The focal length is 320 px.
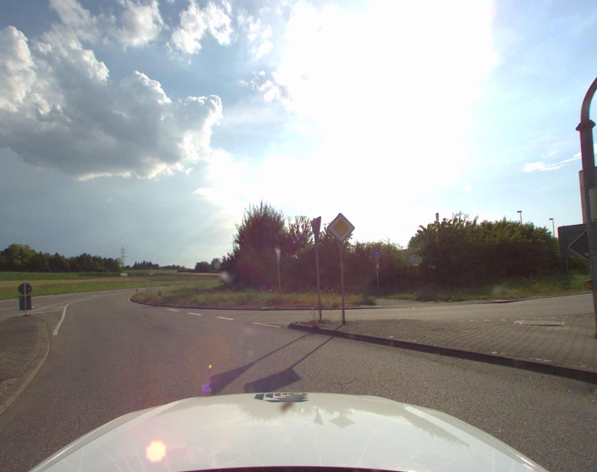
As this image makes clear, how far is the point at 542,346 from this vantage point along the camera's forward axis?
234 inches

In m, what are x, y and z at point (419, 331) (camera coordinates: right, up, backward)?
(2.83, -2.23, -7.67)

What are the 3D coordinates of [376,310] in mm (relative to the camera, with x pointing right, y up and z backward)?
(3244, -3162, -13752)

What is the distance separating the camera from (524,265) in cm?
2806

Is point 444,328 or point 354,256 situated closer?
point 444,328

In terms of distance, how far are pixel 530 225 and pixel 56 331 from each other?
108ft

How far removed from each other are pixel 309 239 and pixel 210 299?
15.0m

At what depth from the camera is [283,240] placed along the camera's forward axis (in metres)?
33.0

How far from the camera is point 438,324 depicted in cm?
867

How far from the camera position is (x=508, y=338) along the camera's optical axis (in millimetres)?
6875

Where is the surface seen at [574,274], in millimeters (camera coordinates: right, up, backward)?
(23993, -3509, -29915)

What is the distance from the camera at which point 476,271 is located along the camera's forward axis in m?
25.1

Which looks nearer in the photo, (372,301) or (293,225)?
(372,301)

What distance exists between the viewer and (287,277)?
28152 millimetres

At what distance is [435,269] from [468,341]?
1948 centimetres

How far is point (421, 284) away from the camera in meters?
23.6

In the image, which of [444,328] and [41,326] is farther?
[41,326]

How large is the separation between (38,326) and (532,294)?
22391 mm

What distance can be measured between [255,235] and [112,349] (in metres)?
28.0

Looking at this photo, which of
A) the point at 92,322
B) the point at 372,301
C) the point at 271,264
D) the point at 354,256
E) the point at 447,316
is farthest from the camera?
the point at 271,264

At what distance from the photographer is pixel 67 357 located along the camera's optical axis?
655 centimetres

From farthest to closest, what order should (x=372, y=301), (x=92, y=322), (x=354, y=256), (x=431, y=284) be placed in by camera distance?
(x=354, y=256)
(x=431, y=284)
(x=372, y=301)
(x=92, y=322)

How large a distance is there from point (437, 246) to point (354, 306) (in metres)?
11.5
